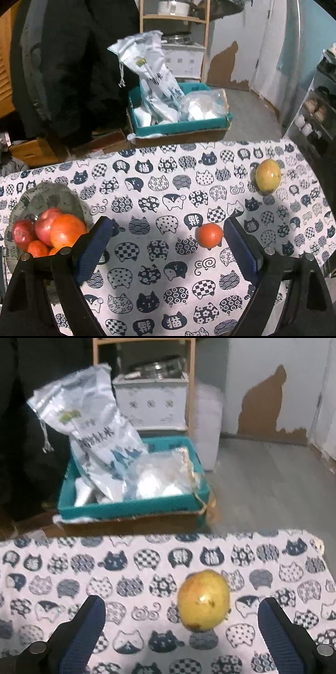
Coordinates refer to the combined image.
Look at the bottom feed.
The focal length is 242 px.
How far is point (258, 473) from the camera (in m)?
1.27
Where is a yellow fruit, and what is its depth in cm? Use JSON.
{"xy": [204, 600], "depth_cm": 28.6}
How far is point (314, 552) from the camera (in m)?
0.37
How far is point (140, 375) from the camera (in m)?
0.66
